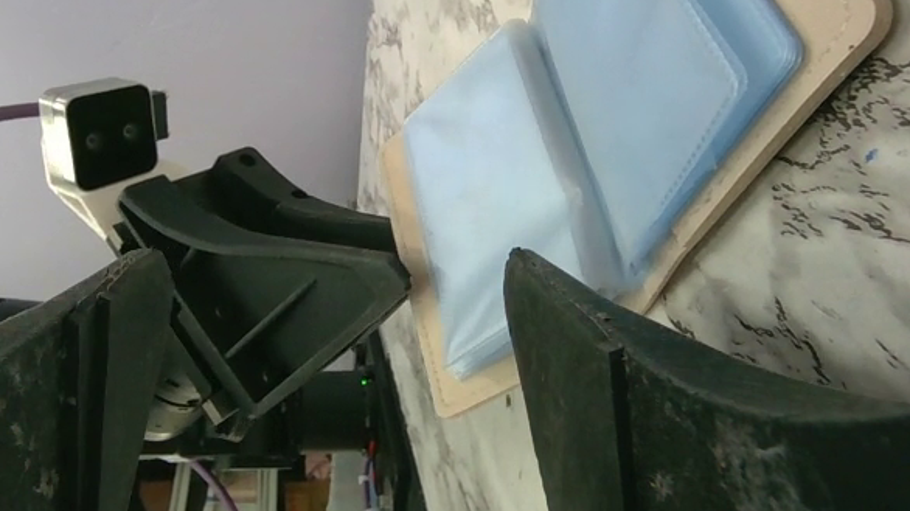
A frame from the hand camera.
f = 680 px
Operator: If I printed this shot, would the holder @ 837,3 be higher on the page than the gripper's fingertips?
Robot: Yes.
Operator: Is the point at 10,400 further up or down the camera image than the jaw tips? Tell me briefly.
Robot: The point at 10,400 is further down in the camera image.
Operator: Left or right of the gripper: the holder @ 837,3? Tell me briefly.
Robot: The lateral correction needed for the holder @ 837,3 is to the right.
